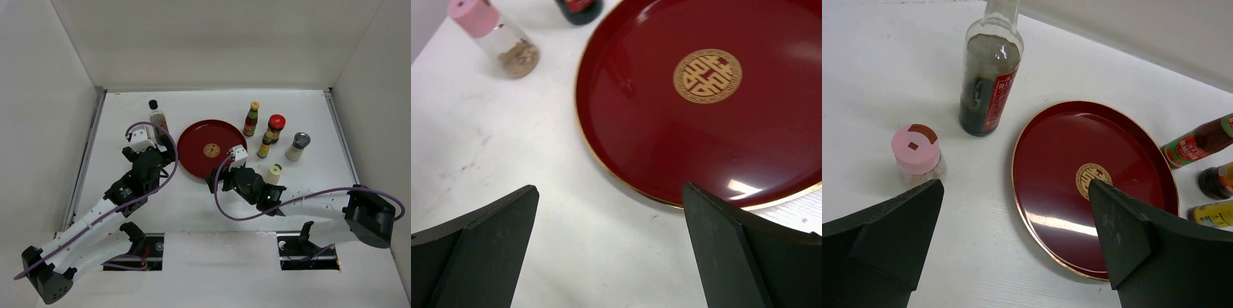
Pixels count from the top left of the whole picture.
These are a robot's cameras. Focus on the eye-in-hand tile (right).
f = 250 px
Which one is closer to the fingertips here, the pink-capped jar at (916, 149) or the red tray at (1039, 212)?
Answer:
the pink-capped jar
